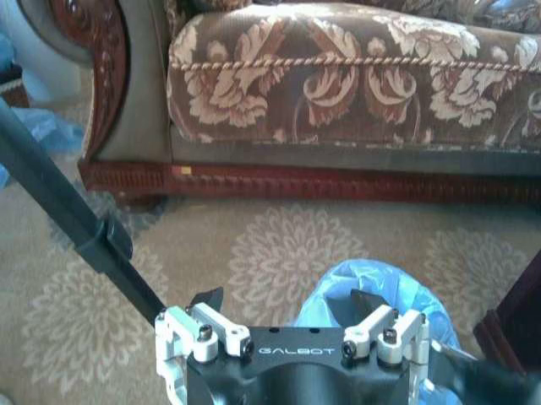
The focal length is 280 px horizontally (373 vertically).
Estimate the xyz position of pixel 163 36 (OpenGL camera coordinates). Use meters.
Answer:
(-0.275, 0.314, -0.676)

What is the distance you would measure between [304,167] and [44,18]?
0.69 meters

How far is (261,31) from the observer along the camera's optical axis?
0.65m

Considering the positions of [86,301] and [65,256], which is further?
[65,256]

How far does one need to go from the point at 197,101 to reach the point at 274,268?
0.41m

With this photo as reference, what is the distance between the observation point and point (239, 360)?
4.88 inches

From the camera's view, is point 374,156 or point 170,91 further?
point 374,156

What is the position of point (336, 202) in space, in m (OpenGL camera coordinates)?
(0.230, 0.008, -1.033)

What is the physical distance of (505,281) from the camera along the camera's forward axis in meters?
0.87

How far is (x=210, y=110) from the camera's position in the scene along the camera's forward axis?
0.67 metres

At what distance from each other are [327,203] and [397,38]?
18.69 inches

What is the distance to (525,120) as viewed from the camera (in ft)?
2.43

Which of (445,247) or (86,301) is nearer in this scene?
(86,301)

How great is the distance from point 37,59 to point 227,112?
110.9 centimetres

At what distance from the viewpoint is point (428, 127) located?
0.72m

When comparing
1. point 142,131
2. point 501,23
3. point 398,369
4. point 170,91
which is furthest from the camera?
point 501,23

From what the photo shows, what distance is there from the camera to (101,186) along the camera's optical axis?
83.0 cm

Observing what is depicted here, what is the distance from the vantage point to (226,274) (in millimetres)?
800

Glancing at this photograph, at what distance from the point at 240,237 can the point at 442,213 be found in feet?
2.52

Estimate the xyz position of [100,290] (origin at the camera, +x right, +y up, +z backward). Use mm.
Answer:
(-469, -172, -734)

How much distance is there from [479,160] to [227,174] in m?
0.82

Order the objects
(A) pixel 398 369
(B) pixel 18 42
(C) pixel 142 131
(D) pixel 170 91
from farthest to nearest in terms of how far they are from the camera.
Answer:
(B) pixel 18 42 > (C) pixel 142 131 > (D) pixel 170 91 > (A) pixel 398 369

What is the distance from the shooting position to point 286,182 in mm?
876
